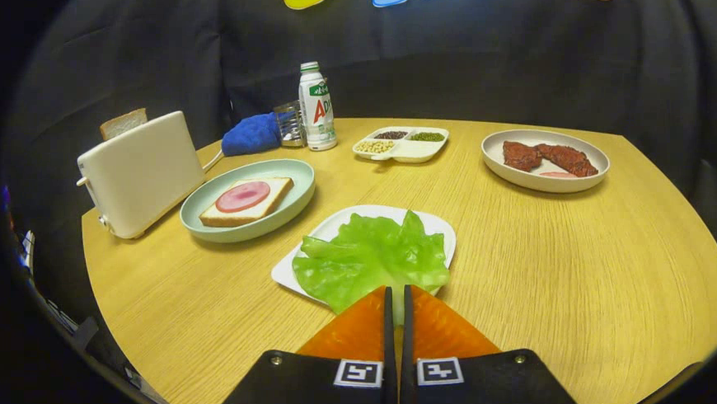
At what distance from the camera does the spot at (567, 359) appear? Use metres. About 0.114 m
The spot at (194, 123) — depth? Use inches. About 36.1 in
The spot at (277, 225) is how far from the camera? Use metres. About 0.311 m
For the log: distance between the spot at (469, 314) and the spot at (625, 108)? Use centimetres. About 64.6 cm
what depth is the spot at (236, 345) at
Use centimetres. About 18.4 cm
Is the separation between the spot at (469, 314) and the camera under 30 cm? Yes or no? Yes
